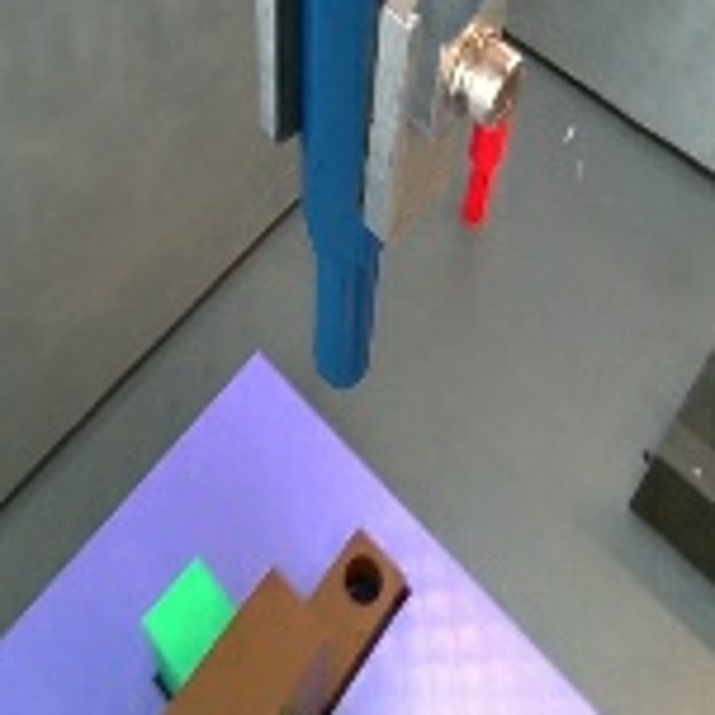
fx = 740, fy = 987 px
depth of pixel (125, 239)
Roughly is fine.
46 centimeters.
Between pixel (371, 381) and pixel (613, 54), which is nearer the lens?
Pixel (371, 381).
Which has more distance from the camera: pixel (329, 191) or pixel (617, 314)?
Pixel (617, 314).
